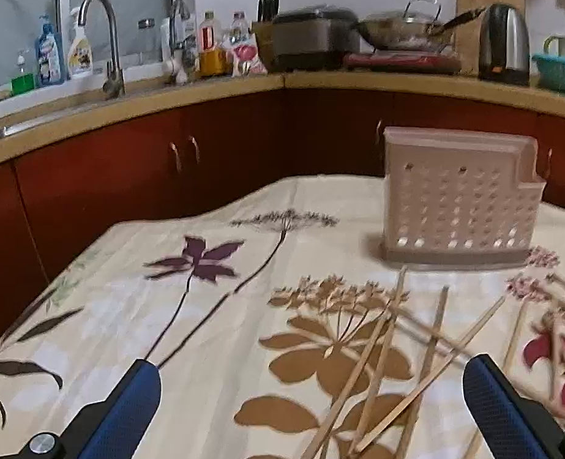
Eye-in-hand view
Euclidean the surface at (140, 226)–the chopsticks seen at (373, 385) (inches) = 18
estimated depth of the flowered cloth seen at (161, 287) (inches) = 16
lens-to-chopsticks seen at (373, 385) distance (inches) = 10
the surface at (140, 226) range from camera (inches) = 23
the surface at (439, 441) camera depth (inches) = 8
